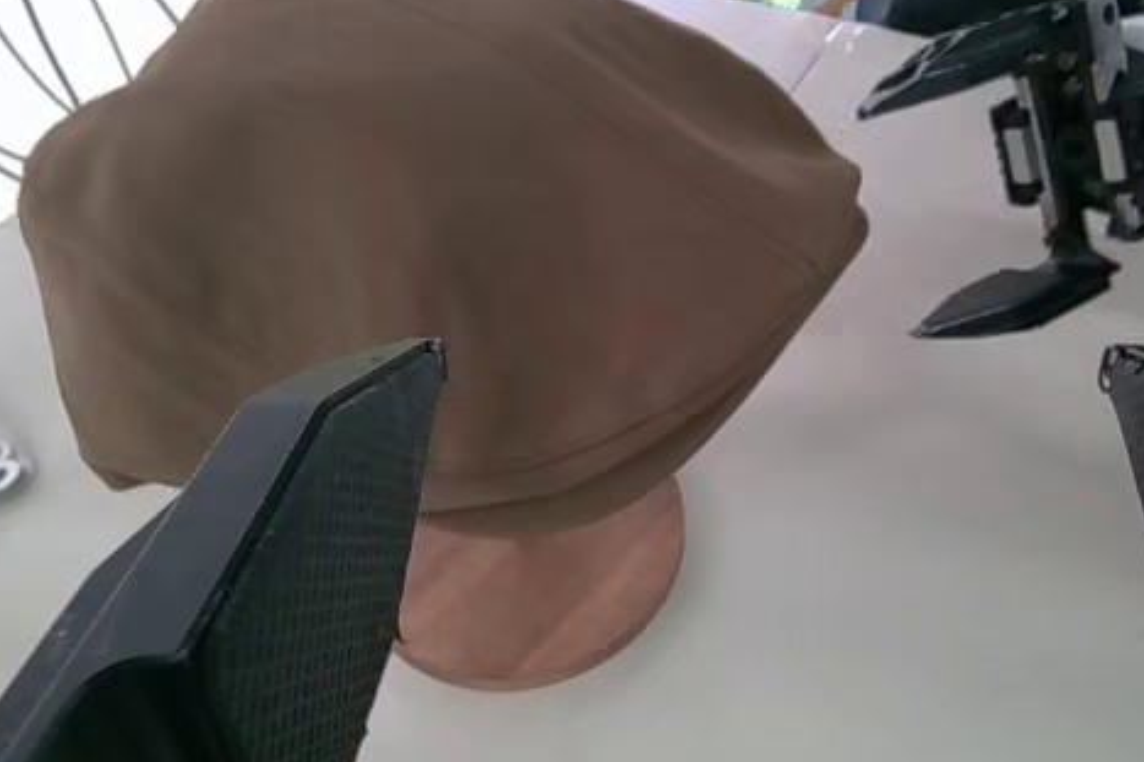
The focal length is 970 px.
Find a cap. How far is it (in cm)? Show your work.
Location: (432, 197)
Endpoints: (28, 172), (835, 275)
Apparent span = √((835 - 28)² + (275 - 172)²) = 814 px
Real span ≈ 21.8 cm
Distance from the camera = focal length × real span / apparent span = 970 × 21.8 / 814 = 26.0 cm
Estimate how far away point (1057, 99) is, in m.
0.312
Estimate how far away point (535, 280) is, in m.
0.249
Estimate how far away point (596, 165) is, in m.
0.254
